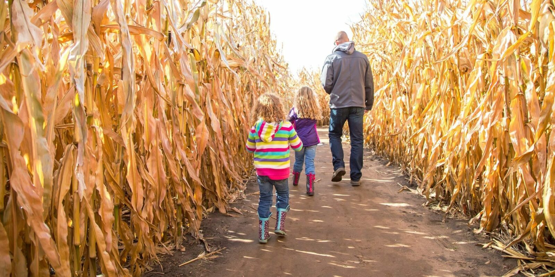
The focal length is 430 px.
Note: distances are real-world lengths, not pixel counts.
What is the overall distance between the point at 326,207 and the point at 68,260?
2.48 metres

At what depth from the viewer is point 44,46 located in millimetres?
2059

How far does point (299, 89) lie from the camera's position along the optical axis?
15.2 ft

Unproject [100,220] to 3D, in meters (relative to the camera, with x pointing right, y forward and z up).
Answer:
(-0.83, 2.03, -0.38)

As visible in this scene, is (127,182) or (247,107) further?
(247,107)

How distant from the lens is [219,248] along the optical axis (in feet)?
9.53

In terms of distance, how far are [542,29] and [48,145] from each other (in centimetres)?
235

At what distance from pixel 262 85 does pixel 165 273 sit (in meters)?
3.84

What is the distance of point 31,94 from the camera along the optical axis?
1450 millimetres

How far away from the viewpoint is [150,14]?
2414 millimetres

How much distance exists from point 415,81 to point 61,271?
4.05m

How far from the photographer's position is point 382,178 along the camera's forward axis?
504 cm

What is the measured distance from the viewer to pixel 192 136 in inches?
121

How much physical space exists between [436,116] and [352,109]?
48.6 inches

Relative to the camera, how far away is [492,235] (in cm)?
287

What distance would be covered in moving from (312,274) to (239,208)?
1498 millimetres

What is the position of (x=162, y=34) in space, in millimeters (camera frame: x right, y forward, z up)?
(-553, 2090, 503)

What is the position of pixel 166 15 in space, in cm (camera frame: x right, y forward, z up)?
(-66, 259, 74)

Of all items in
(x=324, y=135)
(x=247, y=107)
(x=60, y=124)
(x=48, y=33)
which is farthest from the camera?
(x=324, y=135)

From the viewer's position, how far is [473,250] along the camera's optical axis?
273 cm

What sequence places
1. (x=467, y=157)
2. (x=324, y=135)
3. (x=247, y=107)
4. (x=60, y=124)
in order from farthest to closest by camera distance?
(x=324, y=135) → (x=247, y=107) → (x=467, y=157) → (x=60, y=124)

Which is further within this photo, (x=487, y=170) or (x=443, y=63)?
(x=443, y=63)

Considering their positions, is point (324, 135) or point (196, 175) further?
point (324, 135)
